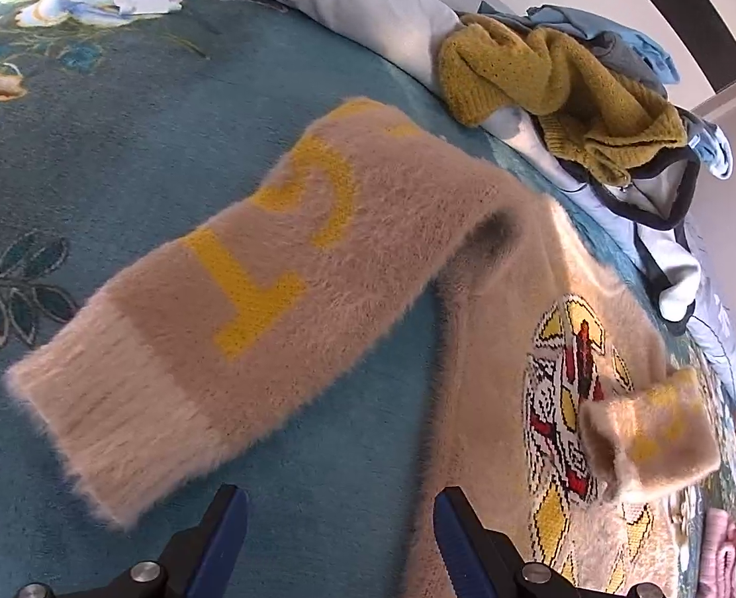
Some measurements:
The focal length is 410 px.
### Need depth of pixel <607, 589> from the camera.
20 centimeters.

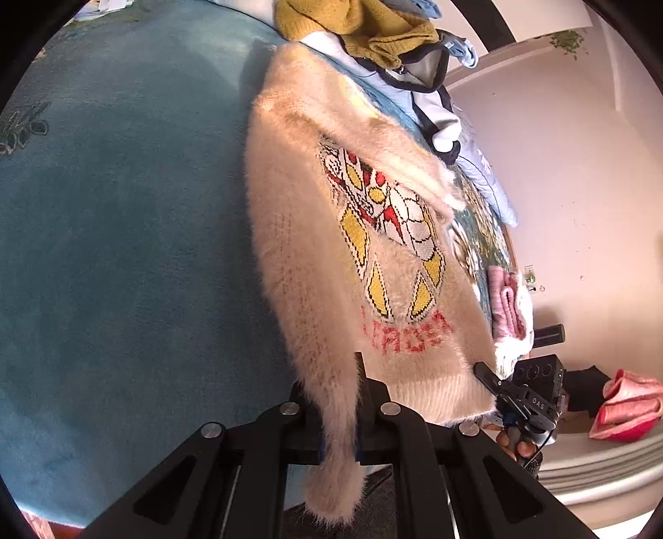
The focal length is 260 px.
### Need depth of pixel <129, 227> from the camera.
11 centimeters.

